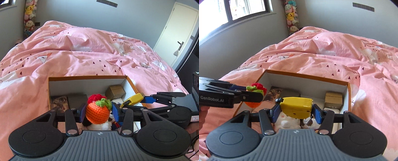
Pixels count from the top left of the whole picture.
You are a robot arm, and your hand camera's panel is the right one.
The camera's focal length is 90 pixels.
Tell me how far into the scene the yellow tape measure at pixel (297, 107) sits, measured from the camera. Measure in cm.
12.7 cm

Which has the larger depth value, the spot at pixel (363, 88) or the spot at pixel (264, 45)?
the spot at pixel (264, 45)

For the spot at pixel (264, 91) and the orange box at pixel (306, 76), which is farther from the camera?
the orange box at pixel (306, 76)

camera to the spot at pixel (259, 90) distance pls
Measure in cm.
16.6 cm

